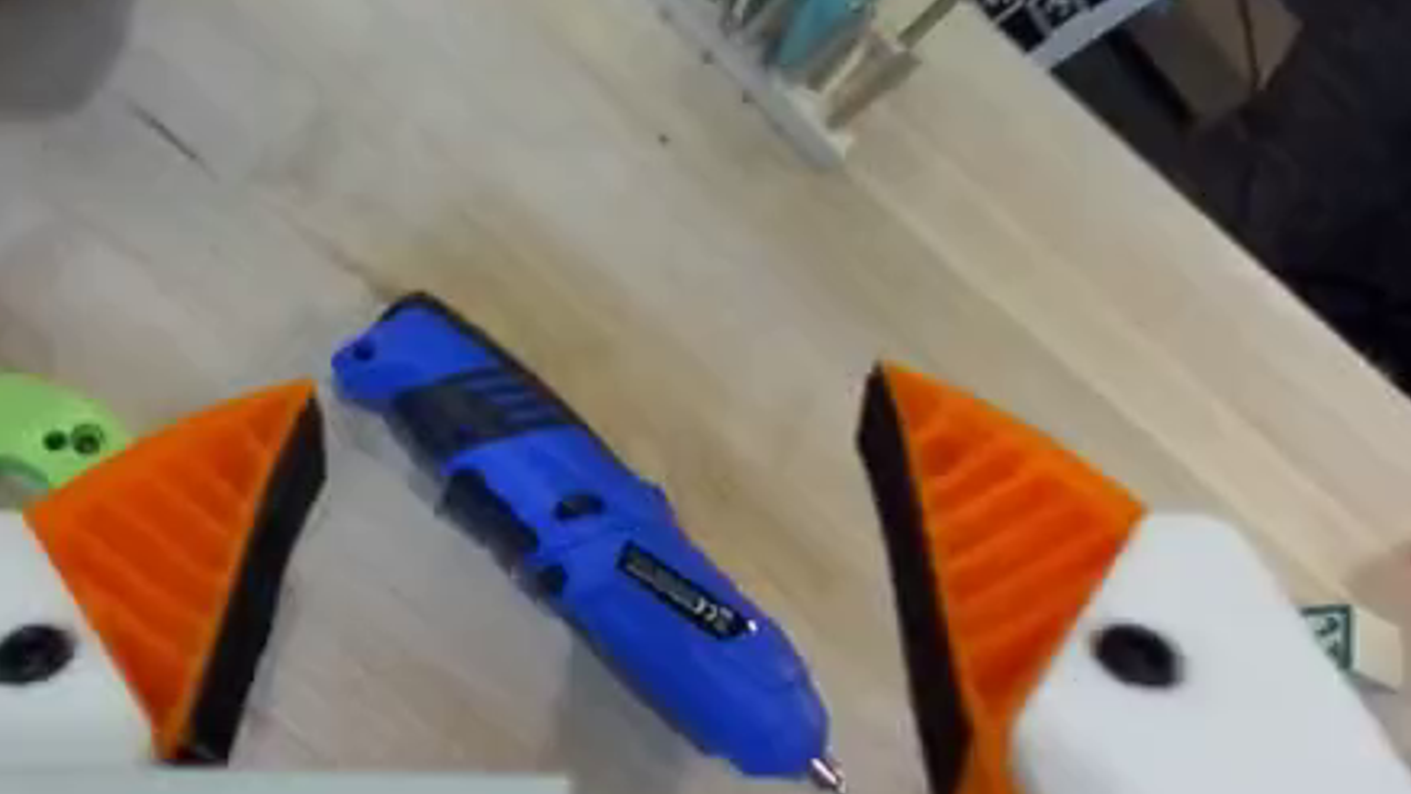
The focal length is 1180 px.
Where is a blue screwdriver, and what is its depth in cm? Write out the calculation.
Position in the image: (586, 538)
Opposite edges: (550, 611), (663, 492)
Size in the image = sqrt((663 - 550)^2 + (611 - 492)^2) = 164 px
Real size: about 5.4 cm
Depth = focal length * real size / size in the image = 1180 * 5.4 / 164 = 38.9 cm
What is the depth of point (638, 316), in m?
0.450
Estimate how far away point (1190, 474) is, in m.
0.535
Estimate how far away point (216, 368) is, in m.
0.384
